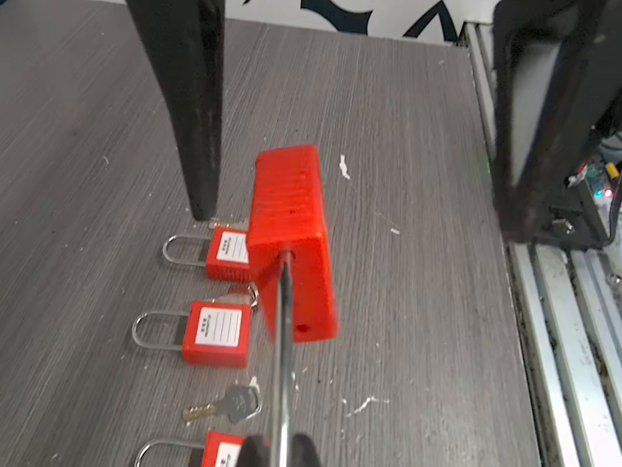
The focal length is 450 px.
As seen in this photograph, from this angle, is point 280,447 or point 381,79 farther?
point 381,79

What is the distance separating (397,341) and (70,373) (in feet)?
0.79

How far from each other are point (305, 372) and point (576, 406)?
190mm

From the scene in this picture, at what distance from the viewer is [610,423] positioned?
32.9 cm

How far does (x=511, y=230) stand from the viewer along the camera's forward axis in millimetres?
133

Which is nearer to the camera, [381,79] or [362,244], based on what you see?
[362,244]

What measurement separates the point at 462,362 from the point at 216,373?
18.1cm

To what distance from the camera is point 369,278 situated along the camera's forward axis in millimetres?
386

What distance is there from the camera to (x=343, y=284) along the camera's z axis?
38.0 cm

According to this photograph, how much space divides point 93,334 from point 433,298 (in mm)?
270

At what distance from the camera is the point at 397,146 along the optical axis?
502 mm

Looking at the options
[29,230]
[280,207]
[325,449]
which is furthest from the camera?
[29,230]

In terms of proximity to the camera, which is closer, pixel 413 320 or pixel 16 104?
pixel 413 320

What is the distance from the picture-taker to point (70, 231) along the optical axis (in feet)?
1.26

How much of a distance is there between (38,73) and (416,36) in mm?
560

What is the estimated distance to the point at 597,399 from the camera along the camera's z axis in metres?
0.34

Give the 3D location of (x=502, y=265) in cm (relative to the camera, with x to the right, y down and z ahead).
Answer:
(16.6, 2.5, 41.0)

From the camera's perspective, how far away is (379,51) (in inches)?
24.87

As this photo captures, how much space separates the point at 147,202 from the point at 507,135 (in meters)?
0.35

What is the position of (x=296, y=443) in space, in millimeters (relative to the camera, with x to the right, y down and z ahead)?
(-3, 38, 89)

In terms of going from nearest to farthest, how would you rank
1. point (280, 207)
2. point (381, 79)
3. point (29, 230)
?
point (280, 207), point (29, 230), point (381, 79)

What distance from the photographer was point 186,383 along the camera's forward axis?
314 mm

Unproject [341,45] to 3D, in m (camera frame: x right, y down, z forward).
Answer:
(0.042, -0.252, 0.635)
